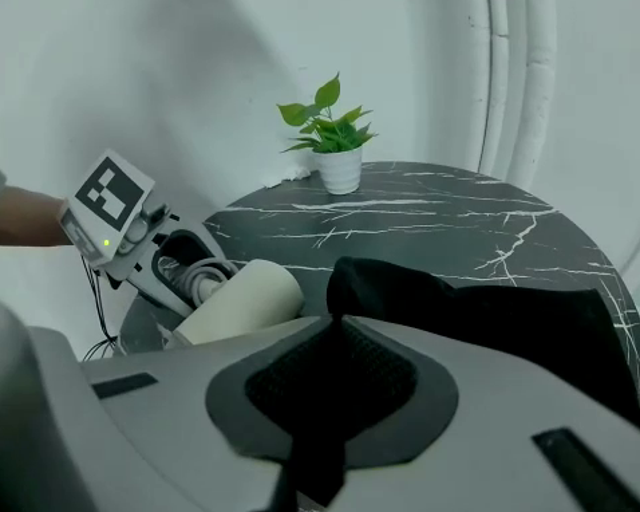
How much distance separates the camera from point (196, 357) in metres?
0.065

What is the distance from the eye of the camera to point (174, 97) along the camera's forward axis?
0.305 m

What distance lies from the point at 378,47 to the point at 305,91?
0.325 meters

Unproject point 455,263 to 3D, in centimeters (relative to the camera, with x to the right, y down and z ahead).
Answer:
(17.4, 1.5, 23.1)

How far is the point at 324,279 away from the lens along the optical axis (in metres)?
0.262

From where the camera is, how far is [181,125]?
1.140ft

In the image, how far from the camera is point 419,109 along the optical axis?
0.651 meters

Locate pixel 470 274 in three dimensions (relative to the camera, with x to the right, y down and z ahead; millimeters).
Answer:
(184, 28, 213)

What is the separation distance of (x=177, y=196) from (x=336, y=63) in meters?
0.562

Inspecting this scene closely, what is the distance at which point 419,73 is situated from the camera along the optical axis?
54.7cm

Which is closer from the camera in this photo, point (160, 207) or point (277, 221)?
point (160, 207)

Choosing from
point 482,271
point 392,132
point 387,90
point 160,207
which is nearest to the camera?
point 160,207

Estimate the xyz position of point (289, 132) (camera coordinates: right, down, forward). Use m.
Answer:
(-0.088, -0.331, 0.483)

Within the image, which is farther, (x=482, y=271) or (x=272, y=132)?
(x=272, y=132)

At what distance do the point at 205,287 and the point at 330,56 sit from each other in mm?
629

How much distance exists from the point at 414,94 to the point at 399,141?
0.690ft

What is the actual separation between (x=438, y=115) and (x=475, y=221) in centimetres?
72.8

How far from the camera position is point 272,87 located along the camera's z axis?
1.294 ft

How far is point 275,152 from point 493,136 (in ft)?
2.159

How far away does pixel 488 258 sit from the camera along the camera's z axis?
221 mm

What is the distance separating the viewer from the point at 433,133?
2.425ft

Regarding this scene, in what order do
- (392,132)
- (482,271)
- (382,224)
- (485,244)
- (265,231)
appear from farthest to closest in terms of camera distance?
1. (392,132)
2. (265,231)
3. (382,224)
4. (485,244)
5. (482,271)

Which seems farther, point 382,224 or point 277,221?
point 277,221
